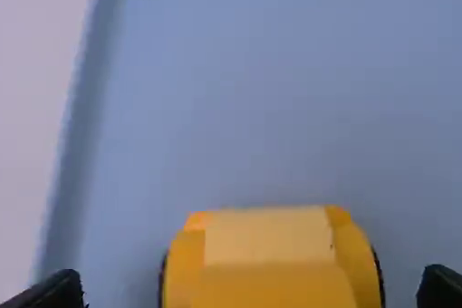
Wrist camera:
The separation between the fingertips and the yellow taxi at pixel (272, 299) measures 2 cm.
